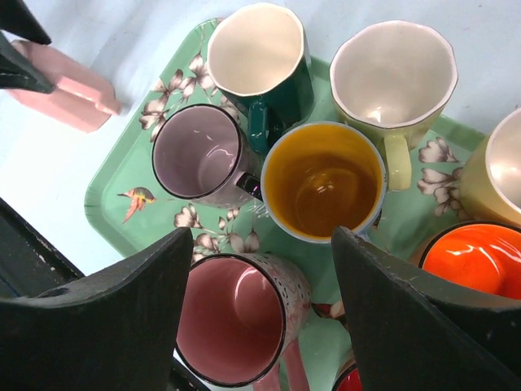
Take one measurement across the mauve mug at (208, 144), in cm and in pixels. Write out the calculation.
Physical span ≈ 8.6 cm
Endpoints: (195, 201), (218, 108)
Span in pixels = sqrt((218 - 195)^2 + (201 - 108)^2) = 96 px
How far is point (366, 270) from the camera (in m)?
0.10
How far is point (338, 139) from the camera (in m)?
0.24
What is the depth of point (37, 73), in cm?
33.2
